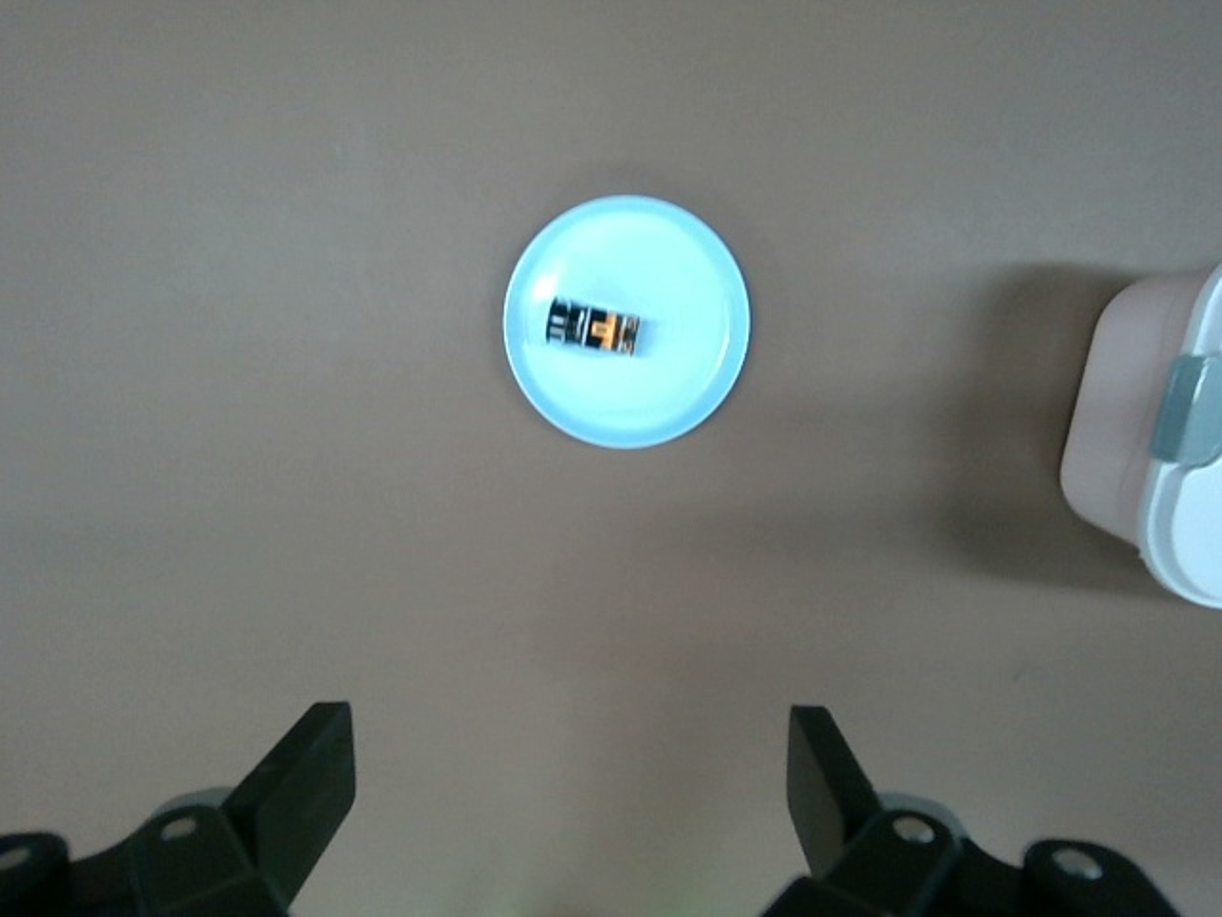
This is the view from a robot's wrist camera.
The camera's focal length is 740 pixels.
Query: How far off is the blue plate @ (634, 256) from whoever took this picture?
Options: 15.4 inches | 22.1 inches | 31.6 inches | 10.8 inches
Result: 22.1 inches
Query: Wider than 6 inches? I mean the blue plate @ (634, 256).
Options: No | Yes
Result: Yes
